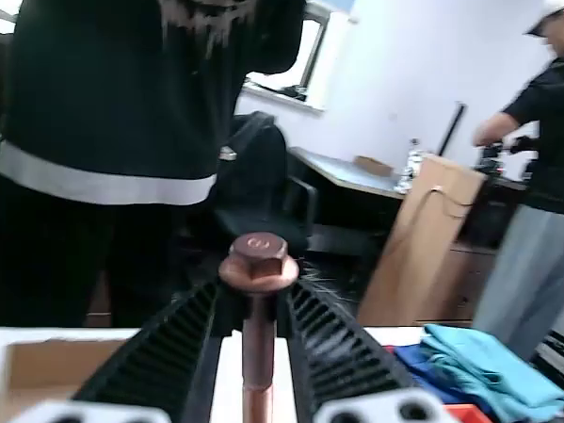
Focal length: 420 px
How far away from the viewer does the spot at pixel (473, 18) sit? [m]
2.44 m
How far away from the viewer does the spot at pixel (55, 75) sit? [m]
0.44 m
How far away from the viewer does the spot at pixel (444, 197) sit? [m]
1.73 m
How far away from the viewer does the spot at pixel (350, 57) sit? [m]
2.26 m
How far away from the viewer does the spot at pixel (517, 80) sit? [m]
2.72 m
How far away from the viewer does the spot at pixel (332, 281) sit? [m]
2.32 m
